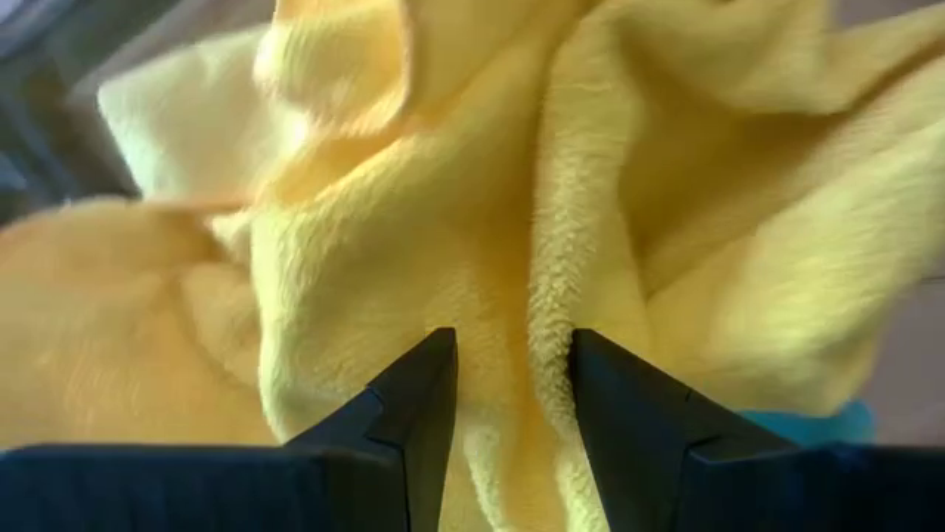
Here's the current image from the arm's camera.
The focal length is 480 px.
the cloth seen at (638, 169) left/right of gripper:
right
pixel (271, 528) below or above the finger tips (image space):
below
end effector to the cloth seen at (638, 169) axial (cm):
3.6
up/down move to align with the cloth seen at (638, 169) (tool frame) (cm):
3.7 up
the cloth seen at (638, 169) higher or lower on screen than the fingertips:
higher
